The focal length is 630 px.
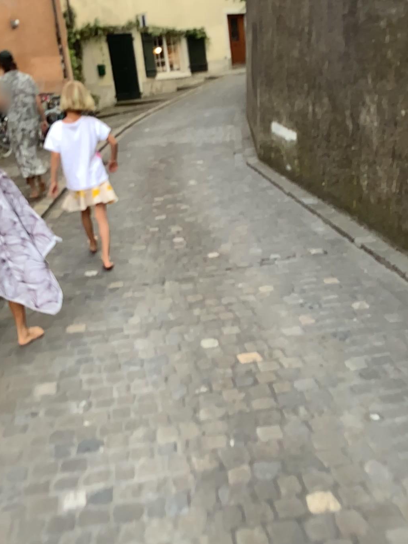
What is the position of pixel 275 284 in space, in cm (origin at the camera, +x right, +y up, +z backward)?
(43, -7, -385)

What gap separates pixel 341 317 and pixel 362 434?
1.03 m

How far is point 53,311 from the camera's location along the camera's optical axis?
3122mm

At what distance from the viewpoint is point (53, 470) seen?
2.30m

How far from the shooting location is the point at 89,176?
13.9 ft

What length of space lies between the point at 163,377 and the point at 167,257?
169cm

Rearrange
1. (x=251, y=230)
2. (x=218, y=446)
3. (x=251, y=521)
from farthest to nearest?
(x=251, y=230) > (x=218, y=446) > (x=251, y=521)

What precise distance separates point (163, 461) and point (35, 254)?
1.26 m

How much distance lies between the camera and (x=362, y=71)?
14.5ft

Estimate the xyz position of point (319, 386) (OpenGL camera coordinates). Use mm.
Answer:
(488, -480, -2703)

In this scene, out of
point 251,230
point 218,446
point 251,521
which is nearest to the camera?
point 251,521

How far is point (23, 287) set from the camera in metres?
3.00

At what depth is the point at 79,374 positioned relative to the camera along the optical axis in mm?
2959

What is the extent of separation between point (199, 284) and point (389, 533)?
223 cm

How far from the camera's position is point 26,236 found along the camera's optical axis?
120 inches

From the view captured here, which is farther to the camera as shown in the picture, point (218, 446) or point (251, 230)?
point (251, 230)

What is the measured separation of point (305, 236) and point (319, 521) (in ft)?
9.54

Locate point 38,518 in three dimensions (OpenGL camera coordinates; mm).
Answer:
(-531, -786, -2080)

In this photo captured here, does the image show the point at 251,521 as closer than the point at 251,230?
Yes

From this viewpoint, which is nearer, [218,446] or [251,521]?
[251,521]

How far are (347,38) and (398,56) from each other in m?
0.86

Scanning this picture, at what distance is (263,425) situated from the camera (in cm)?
247

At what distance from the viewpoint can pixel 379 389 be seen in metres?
2.65
